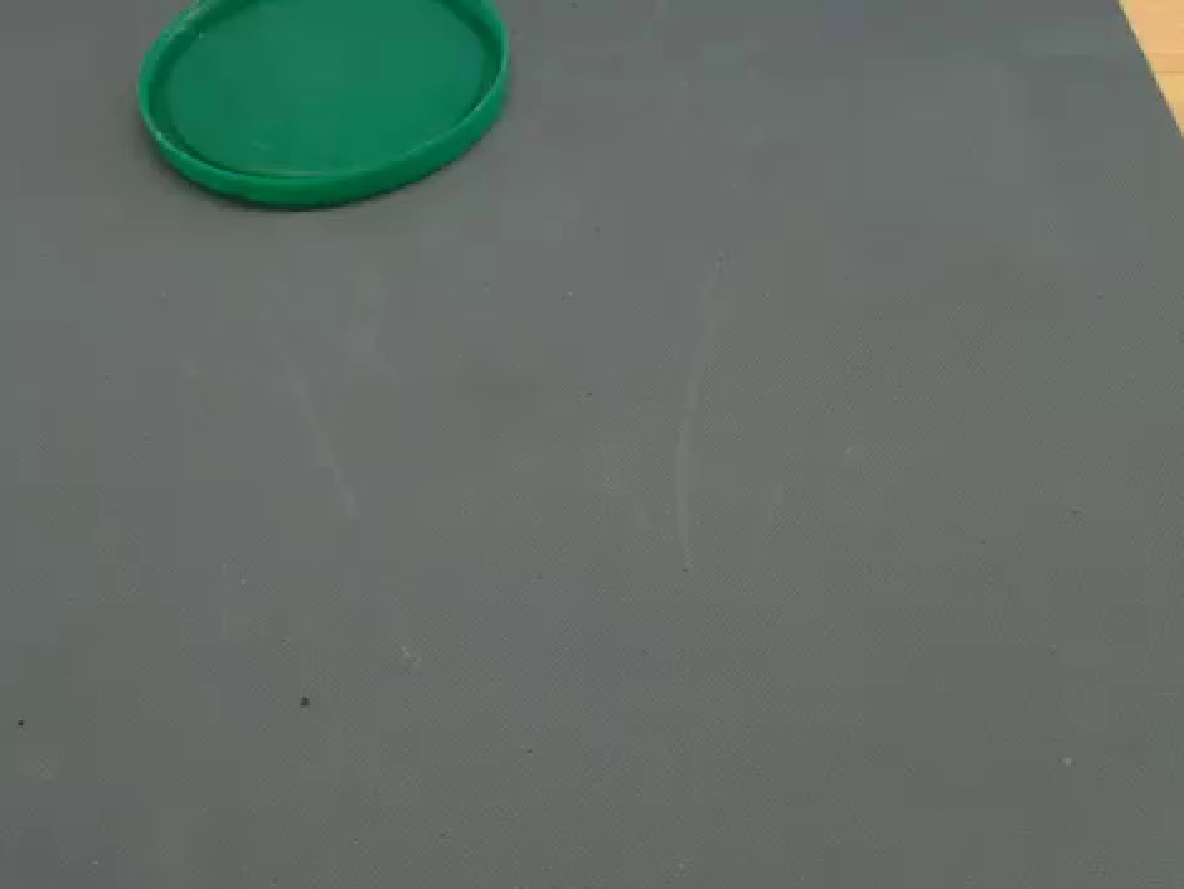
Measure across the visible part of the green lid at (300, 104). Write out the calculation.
True size ≈ 8.9 cm
Edge pixels: (137, 104), (502, 104)
Size in pixels = 502 − 137 = 365 px
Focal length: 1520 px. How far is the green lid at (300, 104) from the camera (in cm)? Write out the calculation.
Depth = focal length × true size / size in pixels = 1520 × 8.9 / 365 = 37.1 cm
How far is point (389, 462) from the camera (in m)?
0.300
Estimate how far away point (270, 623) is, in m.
0.279
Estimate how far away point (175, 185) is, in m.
0.360
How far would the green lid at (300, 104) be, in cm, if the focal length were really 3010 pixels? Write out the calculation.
Depth = focal length × true size / size in pixels = 3010 × 8.9 / 365 = 73.4 cm
